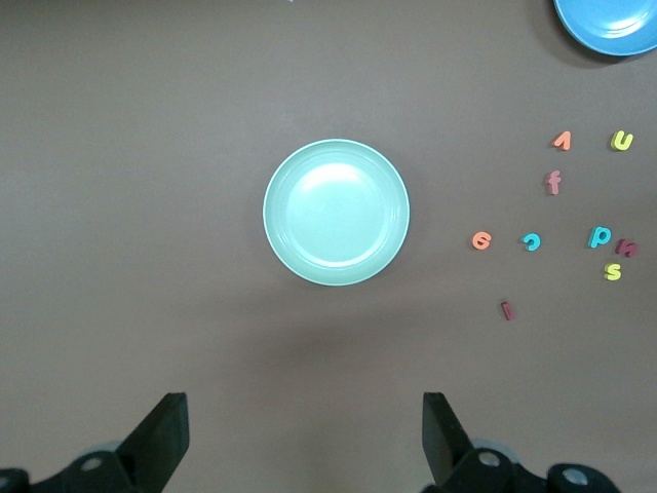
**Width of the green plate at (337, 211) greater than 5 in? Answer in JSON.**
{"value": true}

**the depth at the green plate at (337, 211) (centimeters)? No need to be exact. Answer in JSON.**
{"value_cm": 56}

